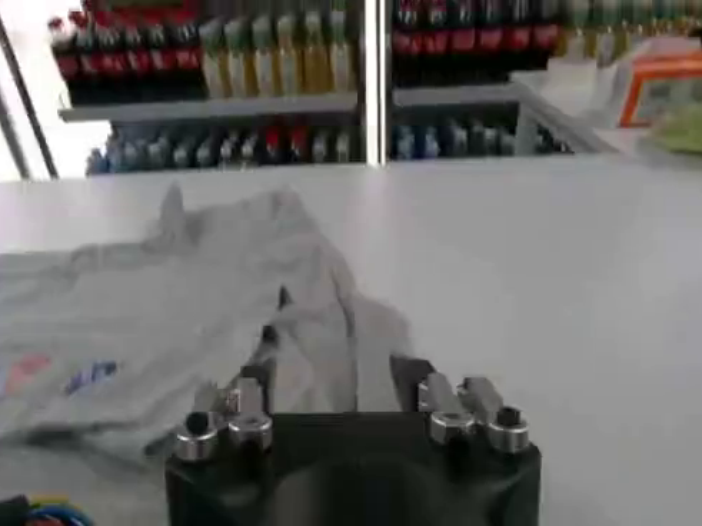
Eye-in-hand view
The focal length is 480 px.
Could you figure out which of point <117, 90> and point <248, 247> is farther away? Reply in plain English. In terms of distance to the camera, between point <117, 90> and point <248, 247> the larger belongs to point <117, 90>.
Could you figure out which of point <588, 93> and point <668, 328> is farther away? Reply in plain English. In terms of distance to the camera, between point <588, 93> and point <668, 328> the larger belongs to point <588, 93>.
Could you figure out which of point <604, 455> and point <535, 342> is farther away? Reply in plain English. In terms of distance to the camera, between point <604, 455> and point <535, 342> the larger belongs to point <535, 342>.
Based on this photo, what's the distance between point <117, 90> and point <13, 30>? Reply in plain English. Between point <117, 90> and point <13, 30>, the distance is 96.4 centimetres.
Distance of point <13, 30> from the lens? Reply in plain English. In camera coordinates, point <13, 30> has a depth of 186.6 centimetres.
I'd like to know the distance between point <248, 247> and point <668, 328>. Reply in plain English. The Euclidean distance from point <248, 247> to point <668, 328> measures 36.7 centimetres.
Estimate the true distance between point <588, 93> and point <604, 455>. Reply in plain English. The real-world distance between point <588, 93> and point <604, 455> is approximately 90.2 centimetres.
